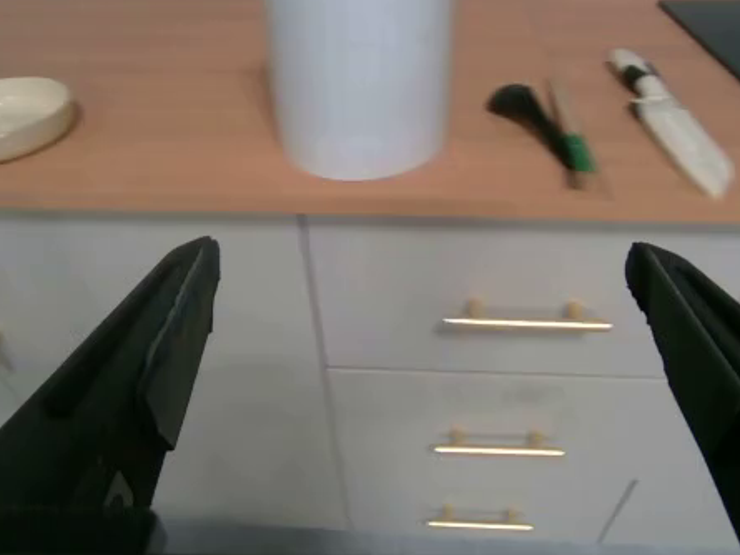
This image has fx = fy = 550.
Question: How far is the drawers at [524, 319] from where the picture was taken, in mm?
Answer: 505

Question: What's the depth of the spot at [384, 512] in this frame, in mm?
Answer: 871

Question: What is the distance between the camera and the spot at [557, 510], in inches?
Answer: 31.5

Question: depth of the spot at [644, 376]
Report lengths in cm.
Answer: 54.6

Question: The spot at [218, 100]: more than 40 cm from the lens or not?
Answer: Yes.

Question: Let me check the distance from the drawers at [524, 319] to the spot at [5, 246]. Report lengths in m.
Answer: 0.478

